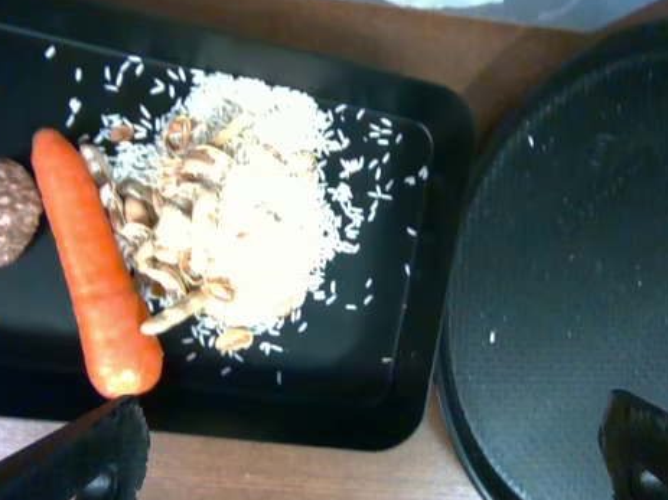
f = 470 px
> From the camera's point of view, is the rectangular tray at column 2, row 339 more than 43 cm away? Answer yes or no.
no
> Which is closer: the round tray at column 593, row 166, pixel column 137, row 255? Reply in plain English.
Comparing how far the round tray at column 593, row 166 and pixel column 137, row 255 are from the camera, the nearer is pixel column 137, row 255.
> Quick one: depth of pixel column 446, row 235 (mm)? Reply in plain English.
Pixel column 446, row 235 lies at roughly 243 mm from the camera.
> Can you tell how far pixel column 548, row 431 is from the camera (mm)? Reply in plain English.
The camera sees pixel column 548, row 431 at a depth of 284 mm.
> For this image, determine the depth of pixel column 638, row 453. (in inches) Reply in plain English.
Seen from the camera, pixel column 638, row 453 lies at a depth of 3.0 in.
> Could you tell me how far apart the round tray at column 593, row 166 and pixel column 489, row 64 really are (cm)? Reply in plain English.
Measured in 3D, the distance from the round tray at column 593, row 166 to pixel column 489, row 64 is 9.1 cm.
